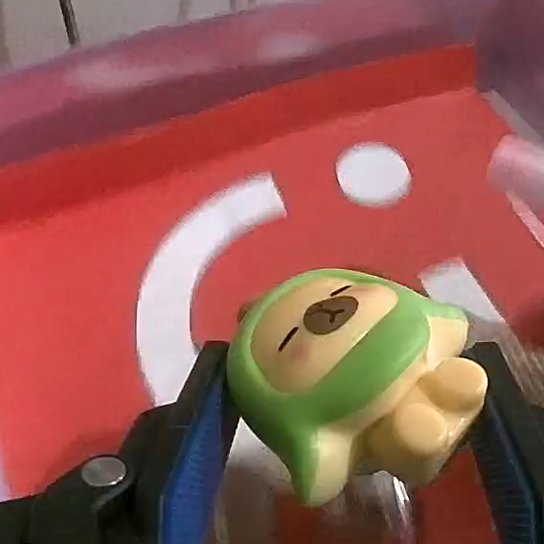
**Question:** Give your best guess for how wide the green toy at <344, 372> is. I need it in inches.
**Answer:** 1.6 in.

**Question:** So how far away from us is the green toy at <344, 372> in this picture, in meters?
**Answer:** 0.092 m.

